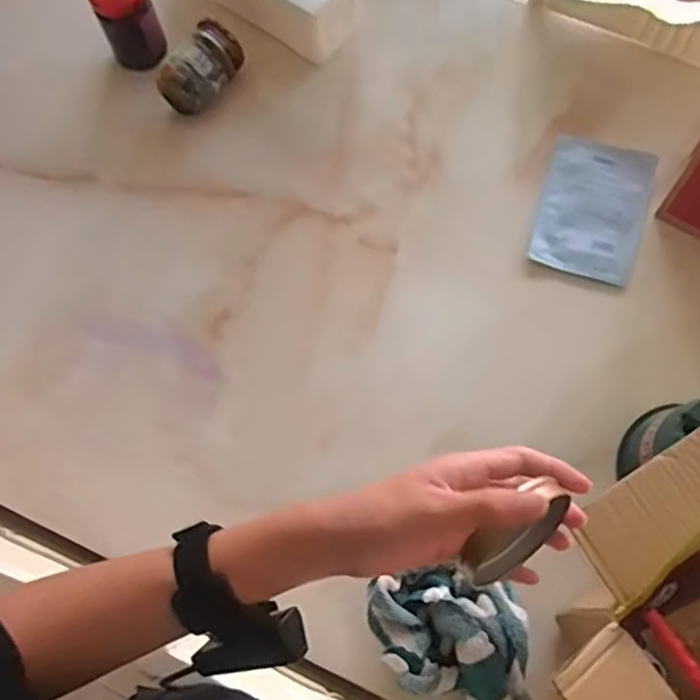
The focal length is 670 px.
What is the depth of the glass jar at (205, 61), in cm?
79.9
